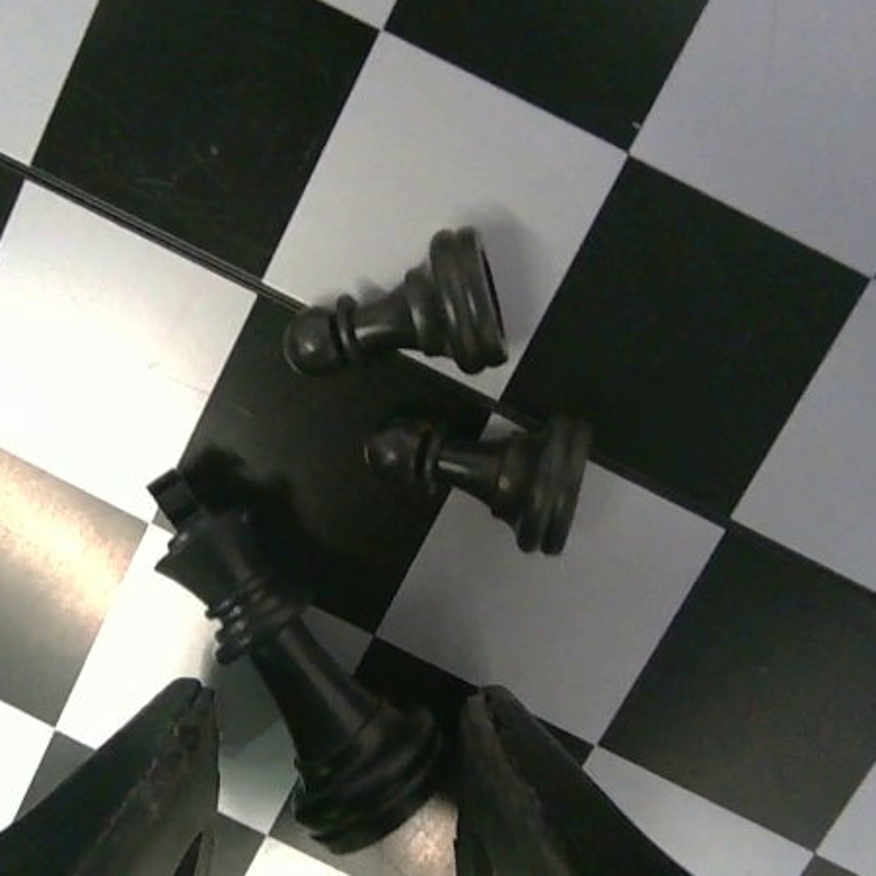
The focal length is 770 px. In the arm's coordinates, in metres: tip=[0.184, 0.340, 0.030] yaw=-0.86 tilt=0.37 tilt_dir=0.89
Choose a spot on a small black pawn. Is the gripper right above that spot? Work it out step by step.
Small black pawn: pixel (440, 312)
Spot straight below the gripper: (345, 713)
Gap right in the image ≈ 0.011 m
Gap up in the image ≈ 0.048 m
Image right, in the arm's axes = (cos(yaw), sin(yaw)) = (cos(-0.86), sin(-0.86)) = (0.652, -0.758)
Image up, in the arm's axes = (-sin(yaw), cos(yaw)) = (0.758, 0.652)
Move = gap right × image right + gap up × image up = 0.011 × (0.652, -0.758) + 0.048 × (0.758, 0.652) = (0.044, 0.023) m
Goal = tip + move = (0.184, 0.340) + (0.044, 0.023) = (0.228, 0.363) m
Length of the move = √(0.044² + 0.023²) = 0.050 m
Lined up (within 0.02 m)? 0.050 ≥ 0.02, so no
